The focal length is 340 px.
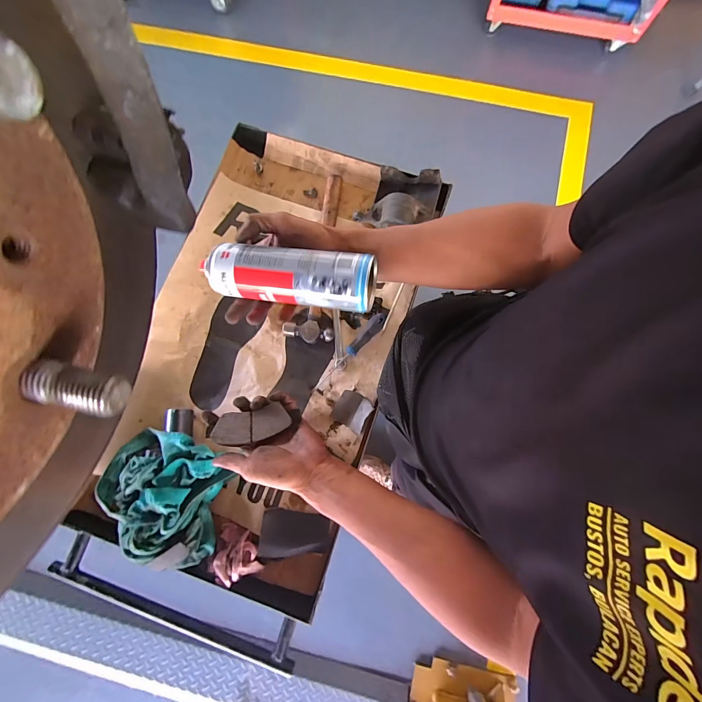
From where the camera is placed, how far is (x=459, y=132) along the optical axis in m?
1.79

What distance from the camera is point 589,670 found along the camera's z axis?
0.19 metres

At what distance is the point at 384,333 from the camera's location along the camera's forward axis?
0.63 meters

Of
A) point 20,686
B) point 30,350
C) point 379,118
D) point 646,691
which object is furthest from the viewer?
point 379,118

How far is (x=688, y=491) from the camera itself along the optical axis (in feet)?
0.51

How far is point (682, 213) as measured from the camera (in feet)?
0.61

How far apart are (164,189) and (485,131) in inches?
83.28

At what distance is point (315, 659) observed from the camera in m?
1.22

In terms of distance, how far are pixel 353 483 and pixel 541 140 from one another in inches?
81.26

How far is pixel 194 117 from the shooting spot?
6.133ft

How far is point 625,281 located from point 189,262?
664 mm

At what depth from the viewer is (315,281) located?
0.38m

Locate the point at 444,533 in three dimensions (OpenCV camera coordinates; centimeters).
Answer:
(9.8, 19.2, 35.8)

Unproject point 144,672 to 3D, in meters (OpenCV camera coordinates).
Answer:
(-0.734, 1.142, 1.215)

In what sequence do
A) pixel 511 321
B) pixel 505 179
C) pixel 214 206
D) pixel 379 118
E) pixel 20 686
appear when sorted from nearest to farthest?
pixel 511 321 → pixel 214 206 → pixel 20 686 → pixel 379 118 → pixel 505 179

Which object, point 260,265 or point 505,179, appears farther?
point 505,179

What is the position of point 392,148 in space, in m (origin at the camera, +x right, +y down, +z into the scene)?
(0.236, -1.143, 1.931)

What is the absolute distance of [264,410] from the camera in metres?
0.46

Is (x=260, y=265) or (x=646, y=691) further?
(x=260, y=265)

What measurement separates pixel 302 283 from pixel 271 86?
6.228 feet

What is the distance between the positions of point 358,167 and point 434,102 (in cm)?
138.1

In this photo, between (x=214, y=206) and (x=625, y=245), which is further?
(x=214, y=206)

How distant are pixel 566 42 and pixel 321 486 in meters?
2.42
